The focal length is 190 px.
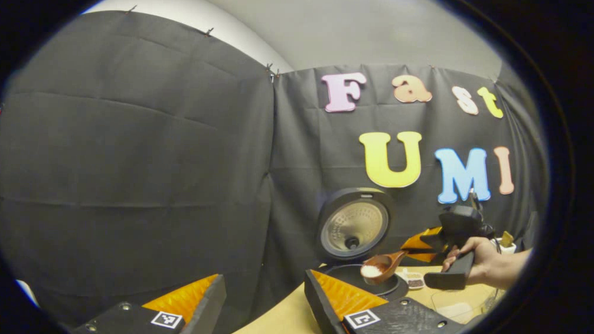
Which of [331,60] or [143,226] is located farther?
[331,60]

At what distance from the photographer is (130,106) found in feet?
1.493

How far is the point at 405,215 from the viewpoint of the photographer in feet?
2.800

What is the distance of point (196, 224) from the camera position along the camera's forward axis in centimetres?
68.2

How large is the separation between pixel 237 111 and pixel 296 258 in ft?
3.436

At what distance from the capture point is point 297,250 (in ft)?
3.364

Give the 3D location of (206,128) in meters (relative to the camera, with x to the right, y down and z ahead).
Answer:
(-0.412, -0.211, 0.795)

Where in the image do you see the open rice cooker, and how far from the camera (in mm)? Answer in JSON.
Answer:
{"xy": [352, 274], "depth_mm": 501}

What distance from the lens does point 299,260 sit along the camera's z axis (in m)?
1.015

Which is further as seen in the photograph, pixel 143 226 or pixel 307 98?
pixel 307 98

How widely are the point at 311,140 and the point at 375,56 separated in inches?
96.90

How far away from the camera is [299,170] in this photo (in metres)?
1.109

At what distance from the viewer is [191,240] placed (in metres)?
0.642

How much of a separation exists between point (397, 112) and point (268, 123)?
832mm

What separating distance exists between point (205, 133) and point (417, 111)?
118.8 cm

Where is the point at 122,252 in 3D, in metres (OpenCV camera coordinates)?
(-0.579, 0.324, 0.367)

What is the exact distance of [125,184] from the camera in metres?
0.435

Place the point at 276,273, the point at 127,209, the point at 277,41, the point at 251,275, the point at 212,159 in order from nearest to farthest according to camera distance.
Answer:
the point at 127,209 < the point at 212,159 < the point at 251,275 < the point at 276,273 < the point at 277,41
